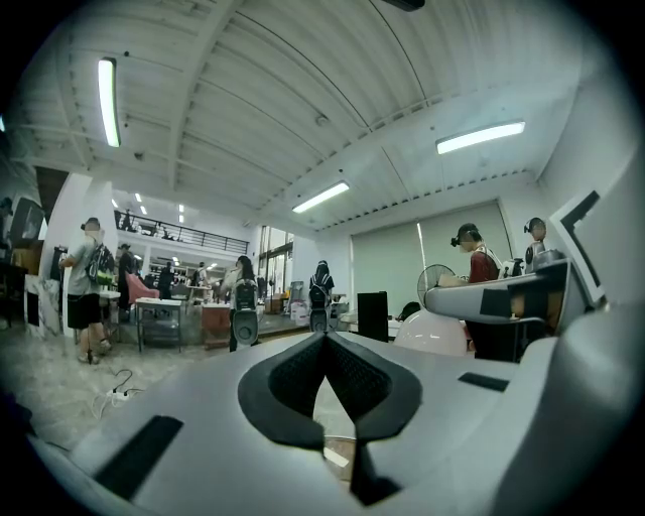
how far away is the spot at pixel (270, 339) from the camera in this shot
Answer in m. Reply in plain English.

Relative to the camera, the spot at pixel (270, 339) sits at a depth of 2.68 m.

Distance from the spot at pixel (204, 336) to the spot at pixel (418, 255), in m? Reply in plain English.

Straight-line distance, the spot at pixel (418, 255) to the spot at pixel (204, 336): 4.41 m.

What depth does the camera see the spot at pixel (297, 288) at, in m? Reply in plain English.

As far as I can tell, the spot at pixel (297, 288) is 4.54 m from the camera.

